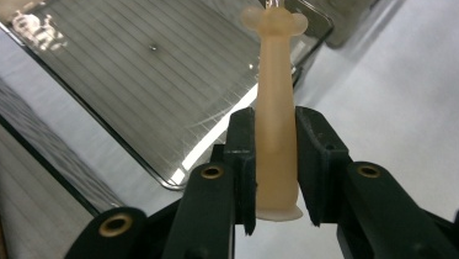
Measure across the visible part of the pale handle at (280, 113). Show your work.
True size ≈ 7.0 cm
Edge pixels: (273, 6), (288, 220)
Size in pixels = sqrt((288 - 273)^2 + (220 - 6)^2) = 215 px
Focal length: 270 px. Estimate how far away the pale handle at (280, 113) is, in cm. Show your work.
Distance = focal length * true size / size in pixels = 270 * 7.0 / 215 = 8.8 cm
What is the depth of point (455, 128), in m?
0.246
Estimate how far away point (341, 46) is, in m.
0.274
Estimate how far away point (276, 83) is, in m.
0.083
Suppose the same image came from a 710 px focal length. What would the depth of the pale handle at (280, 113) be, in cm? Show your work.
Distance = focal length * true size / size in pixels = 710 * 7.0 / 215 = 23.1 cm
